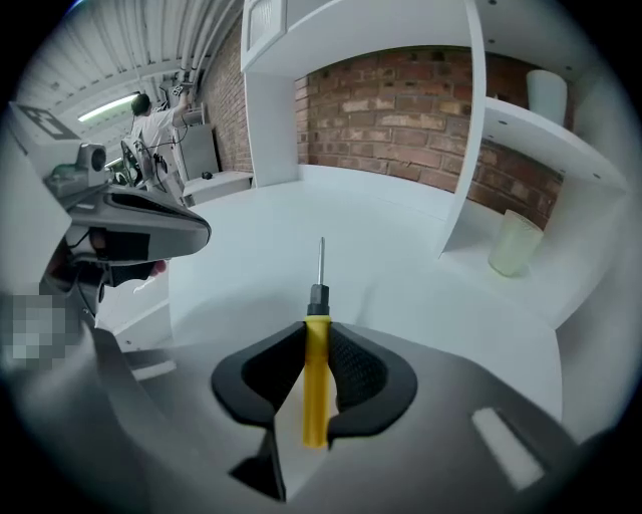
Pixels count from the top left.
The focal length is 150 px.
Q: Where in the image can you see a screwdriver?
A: (316, 371)
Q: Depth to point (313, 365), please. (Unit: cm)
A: 8.1
